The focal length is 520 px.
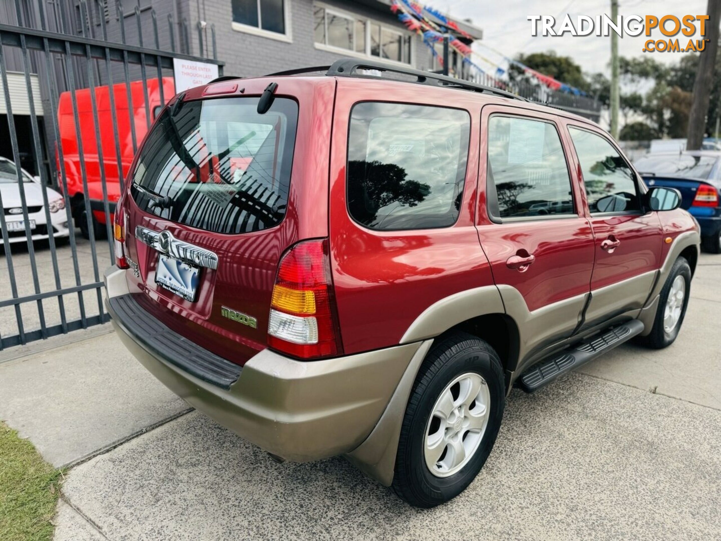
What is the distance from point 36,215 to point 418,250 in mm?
7297

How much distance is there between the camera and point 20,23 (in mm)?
3600

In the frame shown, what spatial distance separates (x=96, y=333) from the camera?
4.28 m

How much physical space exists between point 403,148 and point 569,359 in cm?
172

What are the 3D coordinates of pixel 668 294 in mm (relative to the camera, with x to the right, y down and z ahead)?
(2337, 181, 3916)

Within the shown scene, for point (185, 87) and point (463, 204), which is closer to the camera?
point (463, 204)

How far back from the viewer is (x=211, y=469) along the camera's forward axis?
99.9 inches

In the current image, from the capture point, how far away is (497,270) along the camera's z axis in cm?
230

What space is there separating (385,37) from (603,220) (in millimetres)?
13026

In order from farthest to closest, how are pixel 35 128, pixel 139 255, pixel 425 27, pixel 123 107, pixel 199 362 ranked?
pixel 425 27 → pixel 123 107 → pixel 35 128 → pixel 139 255 → pixel 199 362

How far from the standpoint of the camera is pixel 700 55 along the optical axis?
12945 mm

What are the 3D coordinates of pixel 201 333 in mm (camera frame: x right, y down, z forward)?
(-662, 264, 2158)

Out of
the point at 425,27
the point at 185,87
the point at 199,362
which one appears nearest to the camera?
the point at 199,362

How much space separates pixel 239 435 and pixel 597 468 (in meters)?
1.80

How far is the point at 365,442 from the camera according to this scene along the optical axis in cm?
196

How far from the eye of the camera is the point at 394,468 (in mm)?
2037

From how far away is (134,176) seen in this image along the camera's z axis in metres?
2.72

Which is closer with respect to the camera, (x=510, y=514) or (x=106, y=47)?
(x=510, y=514)

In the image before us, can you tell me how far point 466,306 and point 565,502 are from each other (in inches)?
41.1

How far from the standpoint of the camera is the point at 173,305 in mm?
2291

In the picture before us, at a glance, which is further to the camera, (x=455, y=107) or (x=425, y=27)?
(x=425, y=27)

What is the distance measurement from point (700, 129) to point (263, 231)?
14952 millimetres

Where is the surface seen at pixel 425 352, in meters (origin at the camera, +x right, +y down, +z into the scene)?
(0.25, 0.32, 2.02)
